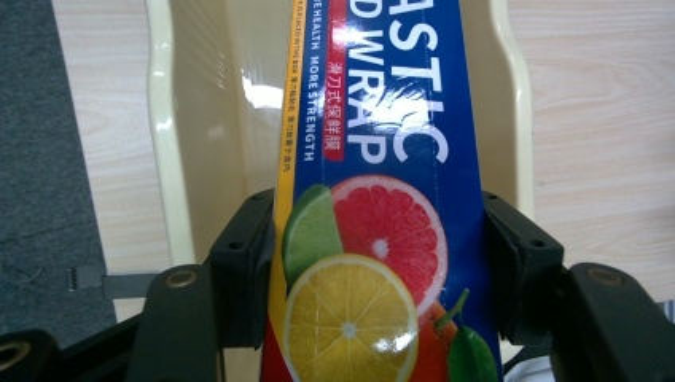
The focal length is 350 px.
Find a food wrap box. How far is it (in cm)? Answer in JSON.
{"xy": [378, 314], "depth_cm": 7.8}
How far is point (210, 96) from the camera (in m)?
0.20
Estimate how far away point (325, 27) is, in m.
0.11
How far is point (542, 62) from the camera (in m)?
0.33
